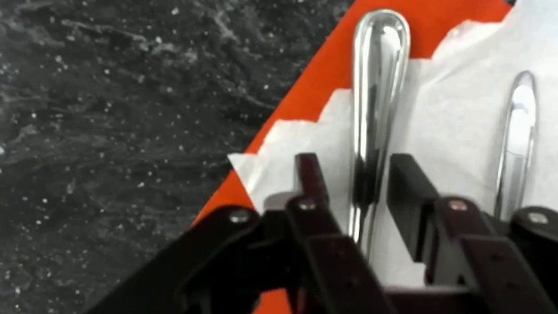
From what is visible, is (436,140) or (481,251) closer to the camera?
(481,251)

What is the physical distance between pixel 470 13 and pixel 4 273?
0.658 feet

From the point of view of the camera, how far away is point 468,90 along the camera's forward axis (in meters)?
0.184

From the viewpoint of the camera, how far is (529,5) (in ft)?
0.603

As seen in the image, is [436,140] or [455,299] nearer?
[455,299]

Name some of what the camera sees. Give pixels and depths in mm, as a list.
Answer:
- knife [372, 111]: 174 mm
- fork [516, 143]: 187 mm

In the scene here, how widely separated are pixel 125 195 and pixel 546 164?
0.164m

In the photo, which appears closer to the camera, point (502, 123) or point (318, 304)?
point (318, 304)

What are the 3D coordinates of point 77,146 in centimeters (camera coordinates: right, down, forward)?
(-7.4, -0.4, 17.1)

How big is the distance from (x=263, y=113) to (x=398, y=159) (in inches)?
2.05

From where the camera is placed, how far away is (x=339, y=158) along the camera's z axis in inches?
7.06

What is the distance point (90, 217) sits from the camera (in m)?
0.173

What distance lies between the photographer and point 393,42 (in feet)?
0.570

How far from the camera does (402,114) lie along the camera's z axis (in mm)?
181

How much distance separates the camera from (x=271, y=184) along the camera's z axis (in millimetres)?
179

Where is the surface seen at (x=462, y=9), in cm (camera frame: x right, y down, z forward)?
(7.1, -5.7, 18.2)

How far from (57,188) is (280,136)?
8.4cm

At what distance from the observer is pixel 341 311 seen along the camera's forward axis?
0.081 meters
